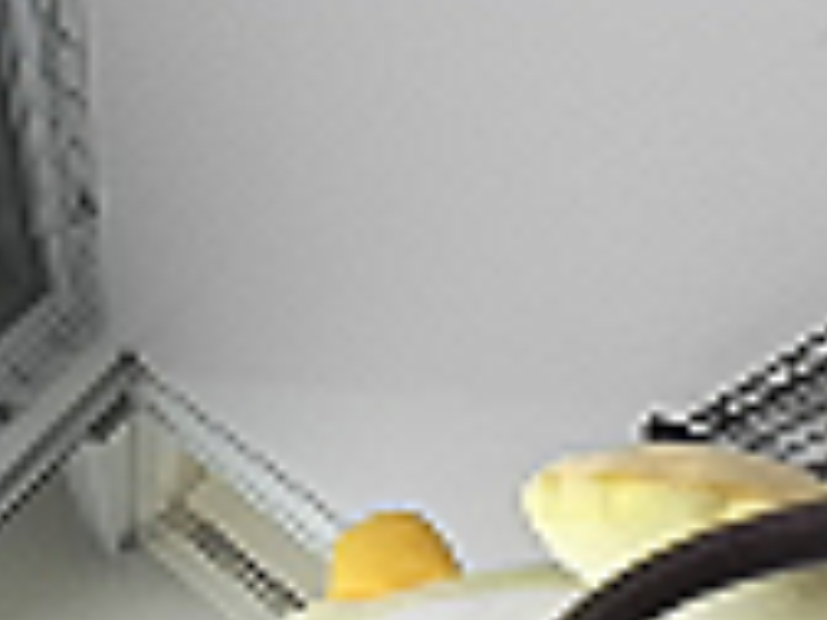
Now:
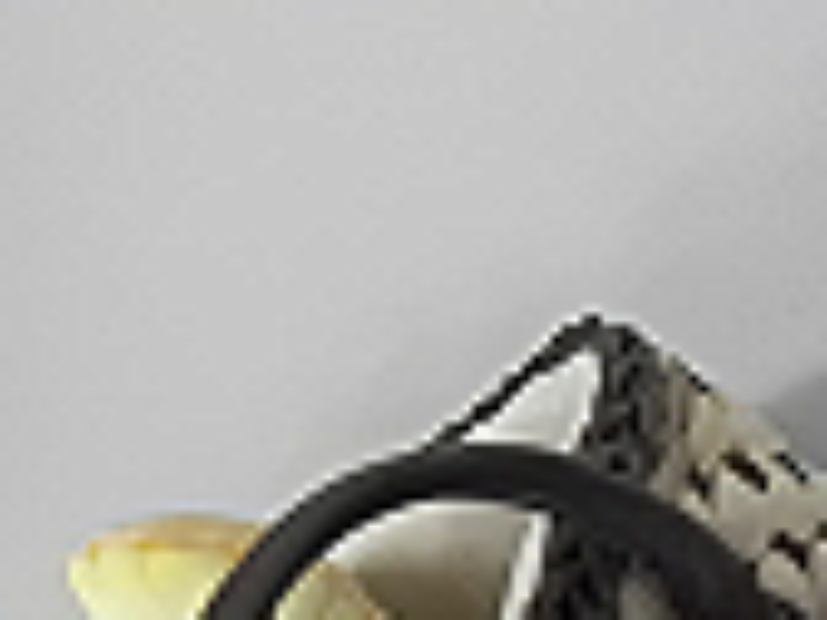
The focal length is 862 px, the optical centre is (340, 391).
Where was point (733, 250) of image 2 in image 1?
out of view
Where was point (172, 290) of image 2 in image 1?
out of view
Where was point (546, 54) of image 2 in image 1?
out of view
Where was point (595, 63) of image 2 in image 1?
out of view
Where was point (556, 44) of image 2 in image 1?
out of view
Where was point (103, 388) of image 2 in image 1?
[573, 3]
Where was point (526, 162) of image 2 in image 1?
out of view
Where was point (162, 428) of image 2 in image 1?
[629, 31]
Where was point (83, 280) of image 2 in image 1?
out of view
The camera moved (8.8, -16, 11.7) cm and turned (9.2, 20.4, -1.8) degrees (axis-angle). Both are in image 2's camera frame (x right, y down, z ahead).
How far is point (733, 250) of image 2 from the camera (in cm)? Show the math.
Match in image 1: out of view, so can't triangulate
Estimated depth ≈ 28.9 cm
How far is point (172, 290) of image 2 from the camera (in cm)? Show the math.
Match in image 1: out of view, so can't triangulate
Estimated depth ≈ 42.8 cm
